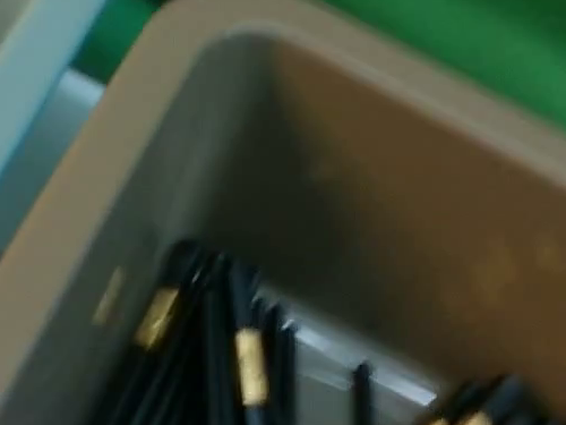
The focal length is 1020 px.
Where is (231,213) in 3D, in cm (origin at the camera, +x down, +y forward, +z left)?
(0.0, 28.6, 1.4)

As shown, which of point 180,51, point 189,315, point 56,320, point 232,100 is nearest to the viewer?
point 56,320

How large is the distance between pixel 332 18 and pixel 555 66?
6.3cm

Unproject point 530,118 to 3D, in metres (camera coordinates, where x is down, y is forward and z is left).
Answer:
(-0.021, 0.243, -0.056)

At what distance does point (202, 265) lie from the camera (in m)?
0.290

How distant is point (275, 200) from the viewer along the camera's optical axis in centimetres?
27.4

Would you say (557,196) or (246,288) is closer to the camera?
(557,196)

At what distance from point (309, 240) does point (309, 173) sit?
0.085 ft

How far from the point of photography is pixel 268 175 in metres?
0.268

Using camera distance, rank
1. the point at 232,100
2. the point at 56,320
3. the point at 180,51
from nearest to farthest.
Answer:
the point at 56,320 → the point at 180,51 → the point at 232,100

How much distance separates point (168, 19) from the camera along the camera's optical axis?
0.222 m

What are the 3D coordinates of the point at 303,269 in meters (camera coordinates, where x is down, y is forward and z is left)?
(0.016, 0.291, -0.006)

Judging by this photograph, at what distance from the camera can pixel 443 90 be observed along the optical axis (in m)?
0.237

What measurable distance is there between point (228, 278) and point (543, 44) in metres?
0.102

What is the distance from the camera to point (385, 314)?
293 mm

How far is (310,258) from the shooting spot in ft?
0.942

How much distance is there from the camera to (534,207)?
0.250 meters

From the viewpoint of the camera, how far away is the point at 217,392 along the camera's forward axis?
0.270 meters

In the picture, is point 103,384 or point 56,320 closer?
point 56,320

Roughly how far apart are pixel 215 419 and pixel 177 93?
0.094 m

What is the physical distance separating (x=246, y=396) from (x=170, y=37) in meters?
0.101

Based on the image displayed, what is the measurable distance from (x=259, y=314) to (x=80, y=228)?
0.337 feet

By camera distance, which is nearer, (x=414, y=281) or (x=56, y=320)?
(x=56, y=320)
